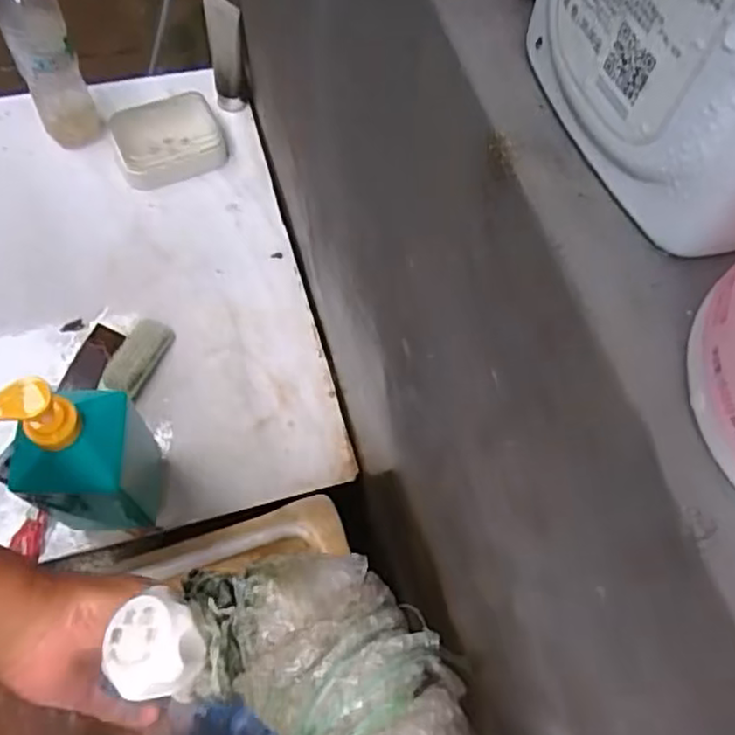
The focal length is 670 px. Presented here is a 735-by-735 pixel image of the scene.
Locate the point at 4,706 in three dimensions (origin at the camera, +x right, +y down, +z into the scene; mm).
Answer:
(-281, 261, 530)

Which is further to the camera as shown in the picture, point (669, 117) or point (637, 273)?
point (637, 273)

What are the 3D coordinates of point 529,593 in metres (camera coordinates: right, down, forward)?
(0.060, 0.084, 0.257)

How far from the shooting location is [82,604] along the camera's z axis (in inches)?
15.13

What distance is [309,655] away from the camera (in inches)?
11.88

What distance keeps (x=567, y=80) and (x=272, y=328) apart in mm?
612

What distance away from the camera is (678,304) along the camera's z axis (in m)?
0.167

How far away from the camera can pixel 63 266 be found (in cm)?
78.0

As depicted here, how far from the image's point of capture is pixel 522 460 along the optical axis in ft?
0.769

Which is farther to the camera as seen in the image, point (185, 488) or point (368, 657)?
point (185, 488)

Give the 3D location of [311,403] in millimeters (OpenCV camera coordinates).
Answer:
(-61, 37, 731)

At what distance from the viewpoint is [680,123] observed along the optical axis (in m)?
0.141

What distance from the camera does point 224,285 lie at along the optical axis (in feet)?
2.553

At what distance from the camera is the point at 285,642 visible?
0.307 metres

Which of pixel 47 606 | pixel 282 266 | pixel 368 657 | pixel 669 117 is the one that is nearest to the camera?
pixel 669 117

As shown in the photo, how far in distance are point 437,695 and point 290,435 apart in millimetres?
431

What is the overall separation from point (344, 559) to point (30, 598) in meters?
0.178

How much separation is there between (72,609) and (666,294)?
0.355m

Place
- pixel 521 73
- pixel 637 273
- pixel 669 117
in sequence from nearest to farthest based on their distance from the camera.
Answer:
pixel 669 117 → pixel 637 273 → pixel 521 73

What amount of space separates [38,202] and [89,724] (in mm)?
593

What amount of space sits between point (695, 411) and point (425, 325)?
169 mm

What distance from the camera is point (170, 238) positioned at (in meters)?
0.783

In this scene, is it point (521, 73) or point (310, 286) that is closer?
point (521, 73)
